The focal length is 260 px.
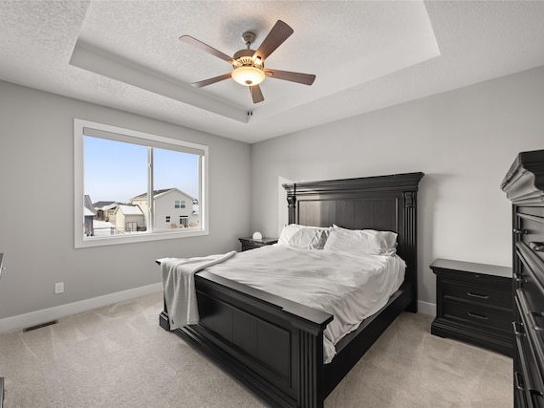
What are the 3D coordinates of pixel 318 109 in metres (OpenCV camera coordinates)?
(0.63, -1.27, 3.53)

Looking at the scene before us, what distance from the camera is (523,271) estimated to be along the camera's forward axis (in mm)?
1194

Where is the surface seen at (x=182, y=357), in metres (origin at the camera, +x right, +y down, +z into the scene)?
(-0.77, 1.31, 2.23)

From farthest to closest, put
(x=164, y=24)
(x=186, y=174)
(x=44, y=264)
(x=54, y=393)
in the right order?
1. (x=186, y=174)
2. (x=44, y=264)
3. (x=164, y=24)
4. (x=54, y=393)

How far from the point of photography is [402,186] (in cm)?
324

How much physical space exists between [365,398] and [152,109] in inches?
149

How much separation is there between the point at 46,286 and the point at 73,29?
105 inches

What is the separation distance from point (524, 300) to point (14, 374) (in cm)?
326

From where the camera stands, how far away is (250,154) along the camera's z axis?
5341 mm

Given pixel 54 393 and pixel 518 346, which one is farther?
pixel 54 393

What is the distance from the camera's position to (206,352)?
2.22m

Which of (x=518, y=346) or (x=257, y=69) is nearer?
(x=518, y=346)

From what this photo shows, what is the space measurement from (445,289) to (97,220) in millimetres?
4176

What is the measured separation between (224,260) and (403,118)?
2.82 metres

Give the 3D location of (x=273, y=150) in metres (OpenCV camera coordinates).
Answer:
(0.03, -1.00, 4.90)

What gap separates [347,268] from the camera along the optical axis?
2533 mm

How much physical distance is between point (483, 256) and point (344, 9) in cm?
278

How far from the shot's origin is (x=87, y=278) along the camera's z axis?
10.6 feet

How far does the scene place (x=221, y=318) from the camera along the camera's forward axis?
2.17 metres

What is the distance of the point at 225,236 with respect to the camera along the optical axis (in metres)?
4.87

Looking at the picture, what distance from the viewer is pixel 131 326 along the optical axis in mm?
2777

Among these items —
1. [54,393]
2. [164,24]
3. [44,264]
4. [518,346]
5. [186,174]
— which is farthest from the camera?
[186,174]

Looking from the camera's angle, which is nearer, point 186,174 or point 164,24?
point 164,24
